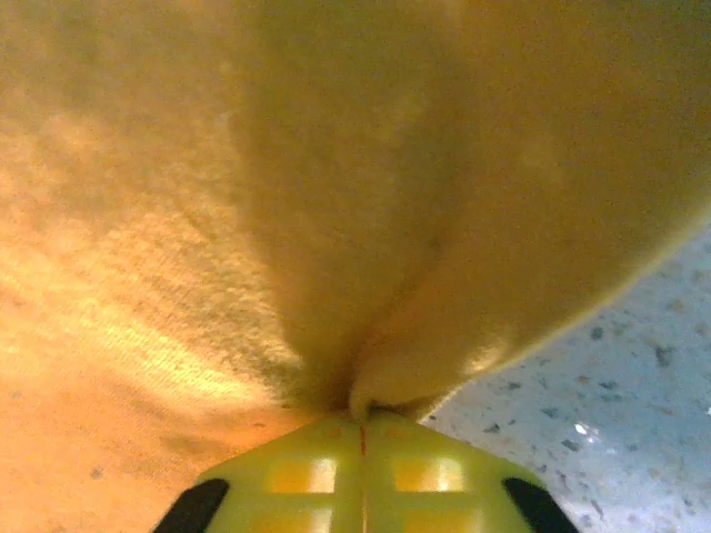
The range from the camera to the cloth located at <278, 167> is 7.5 centimetres.
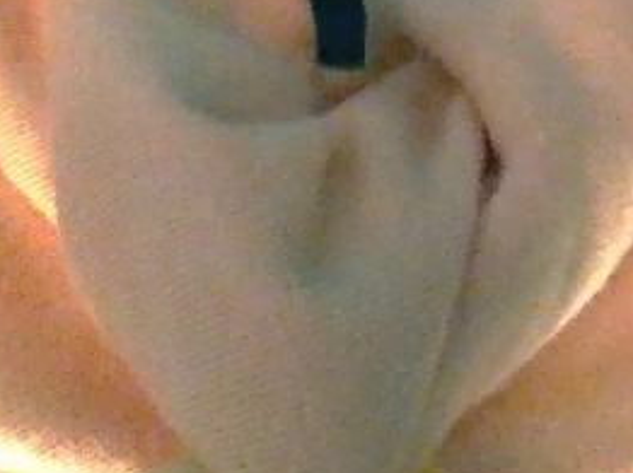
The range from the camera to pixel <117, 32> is 10.4 centimetres.
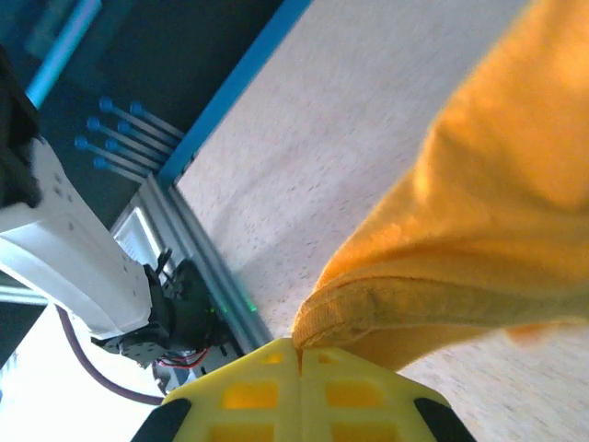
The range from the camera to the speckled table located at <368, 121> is 41.6 centimetres.
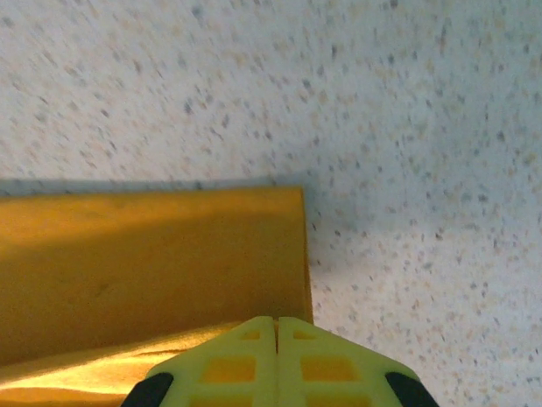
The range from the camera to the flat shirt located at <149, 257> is 13.9 centimetres.
